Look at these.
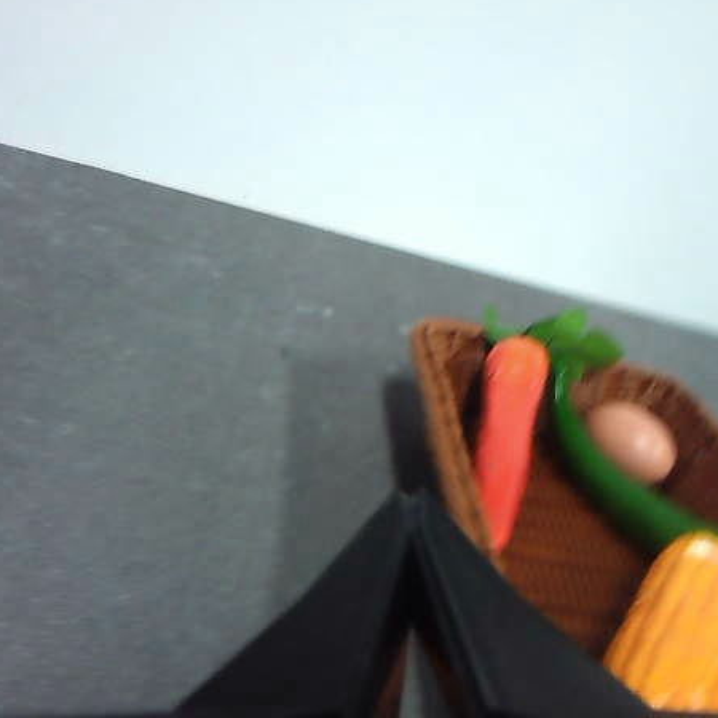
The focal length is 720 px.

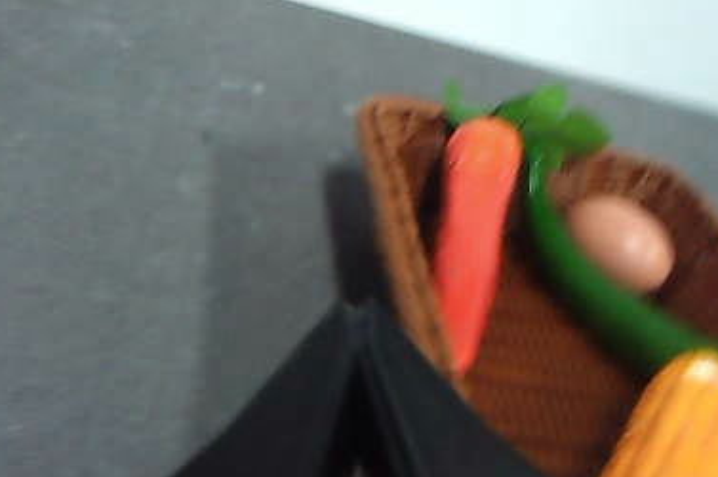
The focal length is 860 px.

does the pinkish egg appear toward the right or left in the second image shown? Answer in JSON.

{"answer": "right"}

